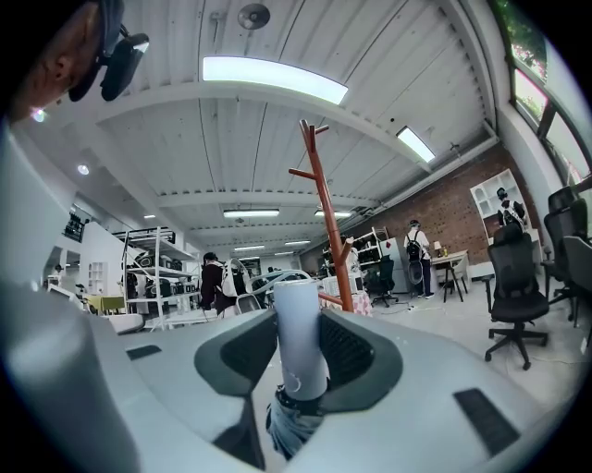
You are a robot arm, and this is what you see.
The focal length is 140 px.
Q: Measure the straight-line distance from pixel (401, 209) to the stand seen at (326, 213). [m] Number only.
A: 4.46
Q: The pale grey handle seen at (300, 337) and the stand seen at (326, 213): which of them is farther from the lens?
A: stand
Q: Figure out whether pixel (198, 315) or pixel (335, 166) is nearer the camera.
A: pixel (198, 315)
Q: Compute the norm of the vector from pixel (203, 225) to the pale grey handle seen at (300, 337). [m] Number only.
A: 4.76
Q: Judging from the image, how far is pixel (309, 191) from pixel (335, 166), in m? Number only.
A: 0.93
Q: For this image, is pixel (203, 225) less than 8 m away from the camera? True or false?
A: True.
